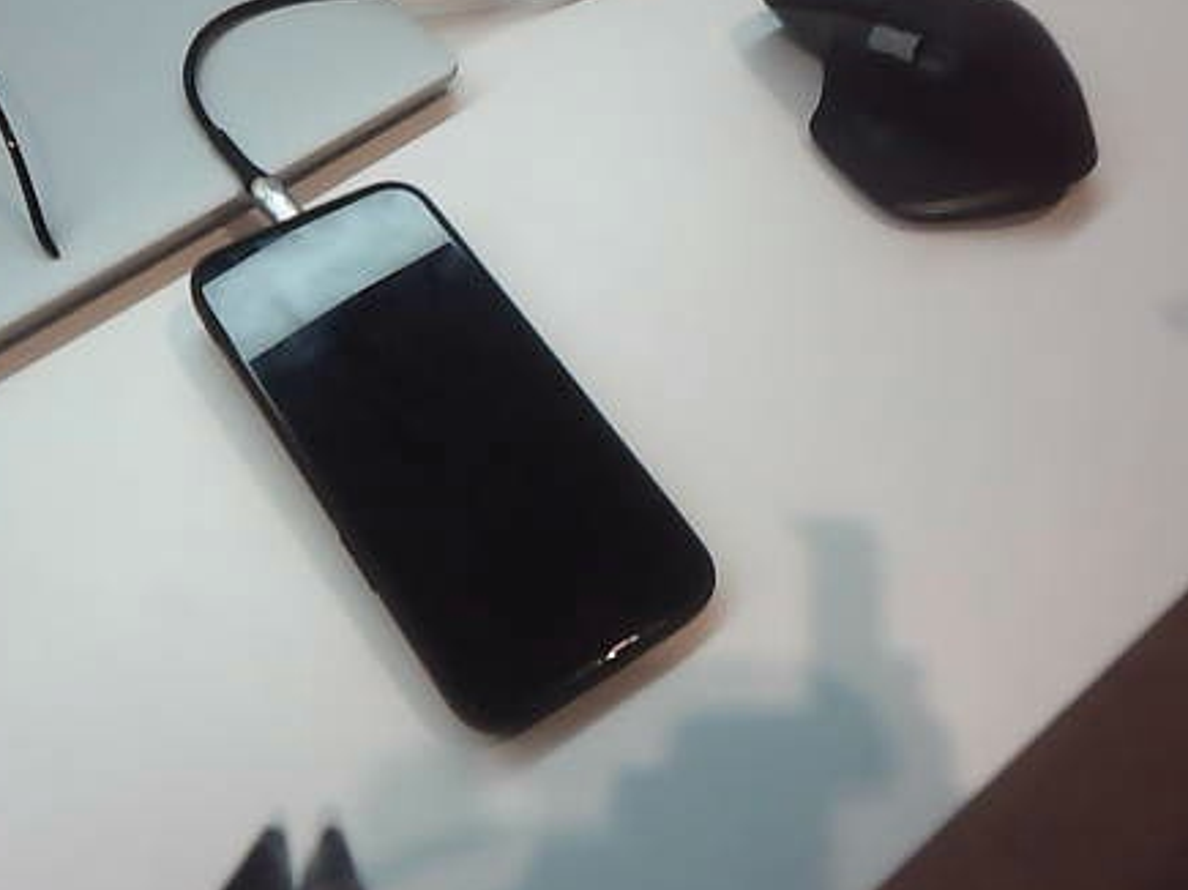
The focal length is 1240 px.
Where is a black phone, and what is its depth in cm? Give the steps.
Position in the image: (449, 443)
Endpoints: (330, 517), (560, 364)
Size in the image = sqrt((560 - 330)^2 + (517 - 364)^2) = 276 px
Physical size: about 8.1 cm
Distance from the camera = focal length * physical size / size in the image = 1240 * 8.1 / 276 = 36.4 cm
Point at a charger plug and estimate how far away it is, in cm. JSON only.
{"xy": [279, 200], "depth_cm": 38.4}
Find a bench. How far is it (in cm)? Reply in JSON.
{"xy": [949, 408], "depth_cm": 36.9}
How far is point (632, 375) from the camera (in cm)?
37.3
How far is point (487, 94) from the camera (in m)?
0.44
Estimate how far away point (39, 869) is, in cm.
29.2
